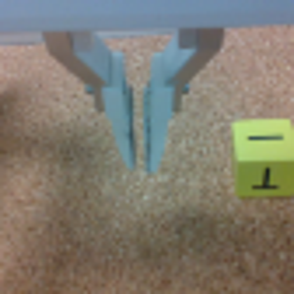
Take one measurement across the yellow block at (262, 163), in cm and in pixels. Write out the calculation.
Actual span ≈ 4.3 cm
Opposite edges: (262, 120), (262, 194)
Span in the image = 194 − 120 = 74 px
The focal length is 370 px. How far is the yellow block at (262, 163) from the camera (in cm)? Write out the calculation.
Distance = focal length × actual span ÷ span in the image = 370 × 4.3 ÷ 74 = 21.5 cm
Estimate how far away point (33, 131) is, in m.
0.287
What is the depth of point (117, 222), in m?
0.223
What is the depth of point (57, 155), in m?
0.266
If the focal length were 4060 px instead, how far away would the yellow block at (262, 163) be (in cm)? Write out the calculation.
Distance = focal length × actual span ÷ span in the image = 4060 × 4.3 ÷ 74 = 235.9 cm
